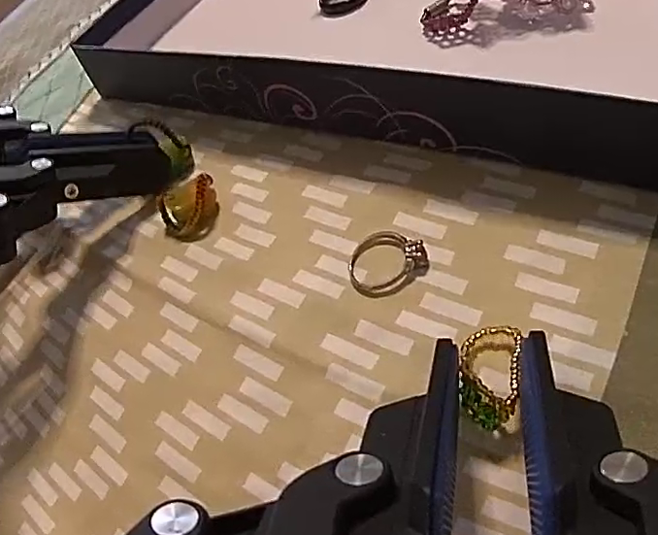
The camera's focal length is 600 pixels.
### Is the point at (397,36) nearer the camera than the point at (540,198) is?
No

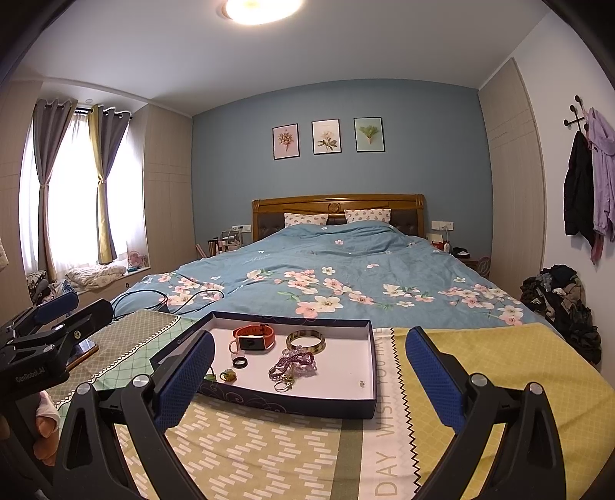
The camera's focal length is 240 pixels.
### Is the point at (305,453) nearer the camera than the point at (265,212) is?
Yes

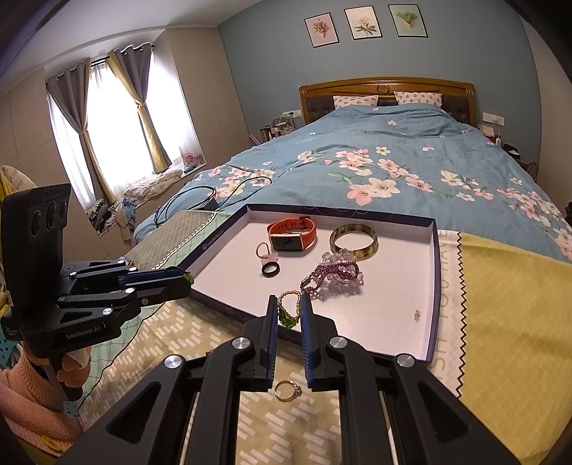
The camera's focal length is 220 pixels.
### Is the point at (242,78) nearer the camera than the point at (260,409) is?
No

